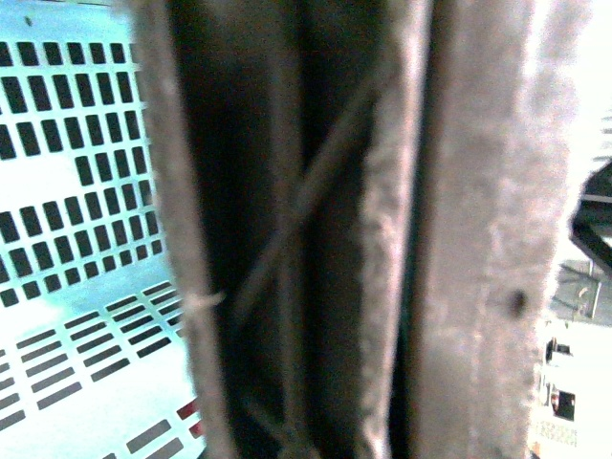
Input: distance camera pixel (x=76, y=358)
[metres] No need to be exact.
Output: 0.24 metres
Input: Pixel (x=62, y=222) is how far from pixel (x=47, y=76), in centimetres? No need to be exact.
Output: 9 centimetres
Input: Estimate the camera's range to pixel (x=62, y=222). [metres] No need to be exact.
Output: 0.26 metres
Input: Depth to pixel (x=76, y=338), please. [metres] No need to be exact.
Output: 0.26 metres
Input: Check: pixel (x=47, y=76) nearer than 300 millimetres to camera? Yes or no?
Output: yes
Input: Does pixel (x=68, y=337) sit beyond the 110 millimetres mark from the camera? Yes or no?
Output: yes
